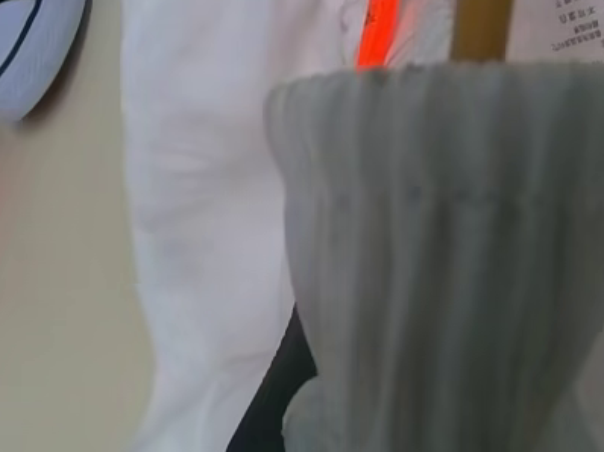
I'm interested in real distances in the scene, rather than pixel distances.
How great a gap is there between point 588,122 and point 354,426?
4.1 cm

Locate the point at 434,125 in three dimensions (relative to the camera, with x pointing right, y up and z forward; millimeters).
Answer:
(14, 10, 62)

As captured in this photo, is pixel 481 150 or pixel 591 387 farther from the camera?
pixel 591 387

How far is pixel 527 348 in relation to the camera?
0.206ft

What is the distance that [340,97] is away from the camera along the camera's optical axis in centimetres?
6.8

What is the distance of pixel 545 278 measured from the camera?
63mm

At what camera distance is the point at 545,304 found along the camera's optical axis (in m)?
0.063

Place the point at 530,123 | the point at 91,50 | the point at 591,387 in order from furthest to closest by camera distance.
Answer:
the point at 91,50 → the point at 591,387 → the point at 530,123

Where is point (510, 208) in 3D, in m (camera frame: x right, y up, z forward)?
(0.022, 0.002, 0.062)

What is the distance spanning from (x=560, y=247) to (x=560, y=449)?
0.078 feet

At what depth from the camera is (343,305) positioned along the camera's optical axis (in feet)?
0.220

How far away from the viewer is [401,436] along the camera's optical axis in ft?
0.202

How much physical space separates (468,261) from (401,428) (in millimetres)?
19

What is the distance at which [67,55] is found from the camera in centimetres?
39.2

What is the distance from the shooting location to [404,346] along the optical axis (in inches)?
2.48

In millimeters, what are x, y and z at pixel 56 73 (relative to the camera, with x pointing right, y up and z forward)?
(-149, 92, 369)

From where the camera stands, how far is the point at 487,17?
77 millimetres

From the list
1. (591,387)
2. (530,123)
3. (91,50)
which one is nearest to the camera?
(530,123)

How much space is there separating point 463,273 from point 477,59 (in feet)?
0.098

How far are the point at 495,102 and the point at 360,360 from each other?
3.1 centimetres

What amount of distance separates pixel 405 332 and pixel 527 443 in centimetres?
1.8

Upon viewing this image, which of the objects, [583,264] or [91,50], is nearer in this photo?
[583,264]
